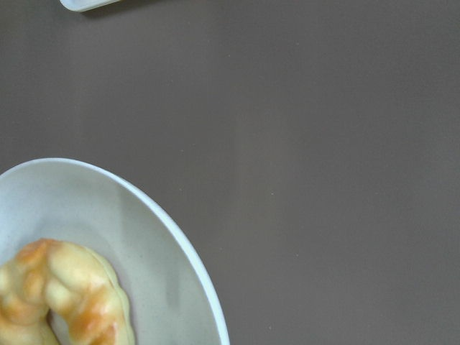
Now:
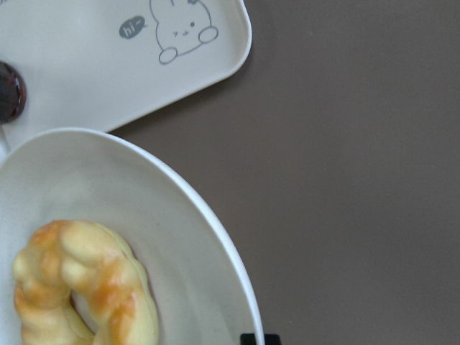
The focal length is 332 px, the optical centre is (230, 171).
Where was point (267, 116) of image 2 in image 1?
[305, 31]
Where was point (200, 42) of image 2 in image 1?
out of view
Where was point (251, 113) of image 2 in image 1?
[291, 26]
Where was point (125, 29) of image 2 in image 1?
out of view
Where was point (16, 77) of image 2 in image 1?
out of view
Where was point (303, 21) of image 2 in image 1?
out of view
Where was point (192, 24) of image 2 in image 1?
out of view
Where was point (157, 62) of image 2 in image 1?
out of view
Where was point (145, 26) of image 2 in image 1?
out of view
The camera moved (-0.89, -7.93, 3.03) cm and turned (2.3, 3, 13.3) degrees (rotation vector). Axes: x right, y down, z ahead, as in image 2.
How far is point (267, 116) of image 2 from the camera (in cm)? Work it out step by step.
Match in image 1: (305, 31)
Lens distortion: small
With the camera's turn undone = (305, 31) rotated by (-2.3, -3, -13.3) degrees = (254, 36)
Shift in y = 36 - 116 = -80 px
Pixels from centre = 36 - 171 = -135 px
Depth = (focal length * move down - pixels from centre * move ahead) / shift = (332 * (-7.93) - (-135) * 3.03) / (-80) = (-2632.76 - (-409.05)) / (-80) = -2223.71 / (-80) = 27.8 cm
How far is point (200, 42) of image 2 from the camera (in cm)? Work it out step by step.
Match in image 1: out of view, so can't triangulate
Estimated depth: about 28.8 cm
